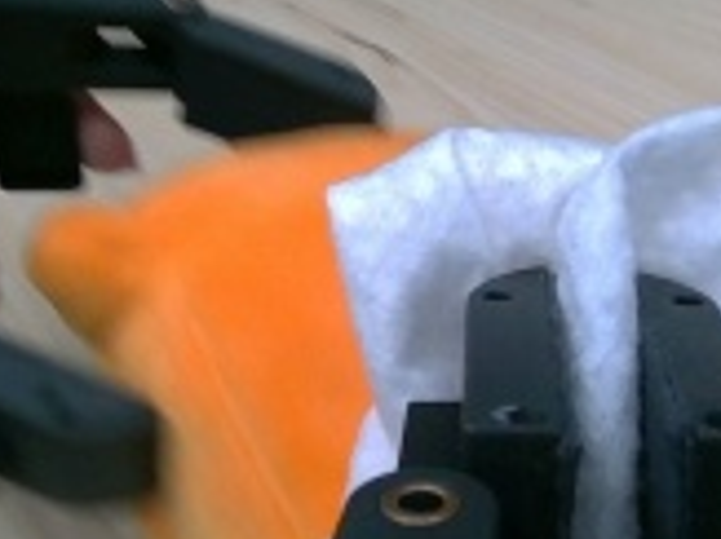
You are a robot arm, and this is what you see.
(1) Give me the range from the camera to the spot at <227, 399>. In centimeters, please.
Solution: 10.8
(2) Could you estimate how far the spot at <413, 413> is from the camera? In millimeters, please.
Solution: 88
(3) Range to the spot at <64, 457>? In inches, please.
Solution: 5.0
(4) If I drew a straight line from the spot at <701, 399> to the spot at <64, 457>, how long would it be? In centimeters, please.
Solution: 8.5
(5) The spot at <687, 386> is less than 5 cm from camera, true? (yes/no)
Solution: no
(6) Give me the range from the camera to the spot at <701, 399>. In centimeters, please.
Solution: 7.3
